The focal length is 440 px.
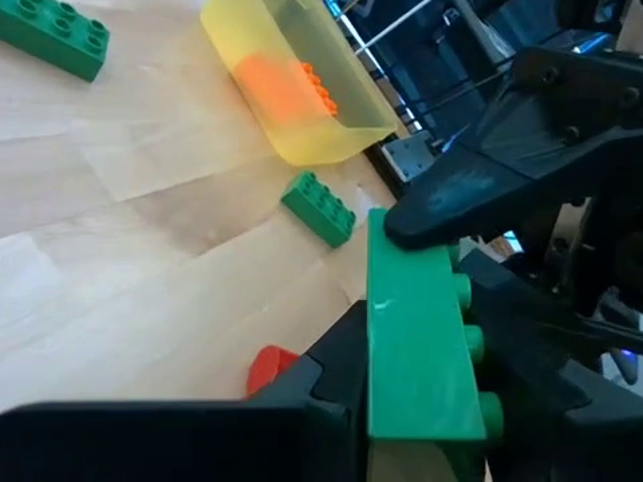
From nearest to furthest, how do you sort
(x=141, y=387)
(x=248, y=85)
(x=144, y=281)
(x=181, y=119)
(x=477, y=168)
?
(x=477, y=168)
(x=141, y=387)
(x=144, y=281)
(x=181, y=119)
(x=248, y=85)

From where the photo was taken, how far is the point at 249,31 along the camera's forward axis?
14.56 inches

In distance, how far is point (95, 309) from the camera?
0.219 m

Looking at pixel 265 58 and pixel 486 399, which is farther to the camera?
pixel 265 58

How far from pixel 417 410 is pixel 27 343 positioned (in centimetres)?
18.6

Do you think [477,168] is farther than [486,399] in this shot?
Yes

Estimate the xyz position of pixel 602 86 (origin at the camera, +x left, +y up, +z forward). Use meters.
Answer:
(-0.075, 0.041, 0.108)

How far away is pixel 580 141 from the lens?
0.114 meters

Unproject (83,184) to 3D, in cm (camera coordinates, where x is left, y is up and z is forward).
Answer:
(12.7, 3.1, 24.8)

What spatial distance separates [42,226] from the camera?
0.730 feet

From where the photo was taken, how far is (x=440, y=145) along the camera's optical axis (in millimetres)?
635

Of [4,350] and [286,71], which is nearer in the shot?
[4,350]

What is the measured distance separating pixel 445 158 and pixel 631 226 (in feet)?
0.238

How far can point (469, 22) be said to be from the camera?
2.748 ft

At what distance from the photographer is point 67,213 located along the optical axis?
0.234 m

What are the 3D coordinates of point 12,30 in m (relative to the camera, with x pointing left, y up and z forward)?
(0.167, 0.115, 0.255)

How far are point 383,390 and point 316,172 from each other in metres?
0.358

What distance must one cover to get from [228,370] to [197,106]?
0.668ft

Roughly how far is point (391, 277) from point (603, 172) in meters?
0.063

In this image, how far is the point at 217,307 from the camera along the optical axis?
26.7 centimetres

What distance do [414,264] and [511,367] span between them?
3.4 centimetres

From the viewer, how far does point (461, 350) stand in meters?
0.079

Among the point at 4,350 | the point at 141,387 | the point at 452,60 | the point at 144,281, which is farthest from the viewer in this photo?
the point at 452,60
